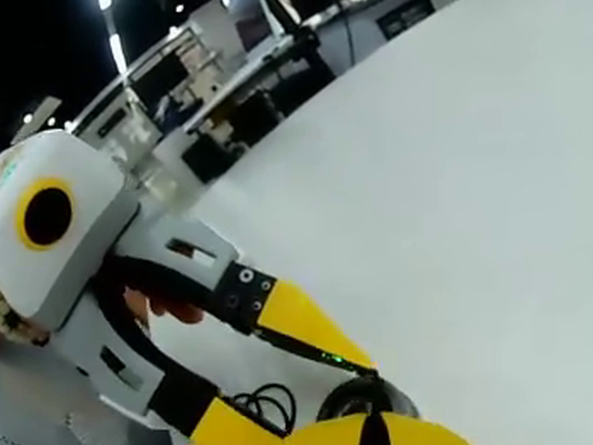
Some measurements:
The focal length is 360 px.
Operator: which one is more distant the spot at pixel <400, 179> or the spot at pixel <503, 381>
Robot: The spot at pixel <400, 179>
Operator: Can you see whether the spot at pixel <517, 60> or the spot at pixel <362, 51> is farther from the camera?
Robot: The spot at pixel <362, 51>
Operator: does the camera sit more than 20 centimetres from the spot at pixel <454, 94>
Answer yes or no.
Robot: Yes
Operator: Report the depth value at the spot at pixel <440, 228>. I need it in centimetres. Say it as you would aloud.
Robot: Twenty centimetres
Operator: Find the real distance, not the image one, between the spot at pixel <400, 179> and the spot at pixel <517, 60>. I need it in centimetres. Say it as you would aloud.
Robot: Twenty-one centimetres
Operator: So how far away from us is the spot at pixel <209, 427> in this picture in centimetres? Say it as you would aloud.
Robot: Twelve centimetres
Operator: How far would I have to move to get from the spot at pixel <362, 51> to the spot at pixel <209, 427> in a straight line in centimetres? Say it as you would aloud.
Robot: Two hundred eight centimetres
